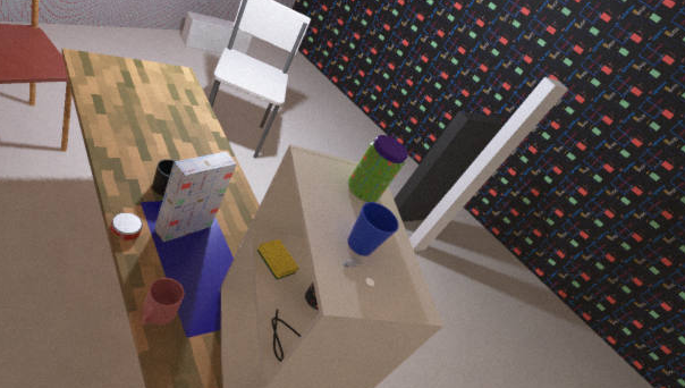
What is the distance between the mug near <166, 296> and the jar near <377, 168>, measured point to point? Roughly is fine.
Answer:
0.7 m
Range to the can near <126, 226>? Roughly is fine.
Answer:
1.3 m
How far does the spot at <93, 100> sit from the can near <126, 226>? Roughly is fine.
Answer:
0.7 m
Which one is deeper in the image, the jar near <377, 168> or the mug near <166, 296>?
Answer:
the mug
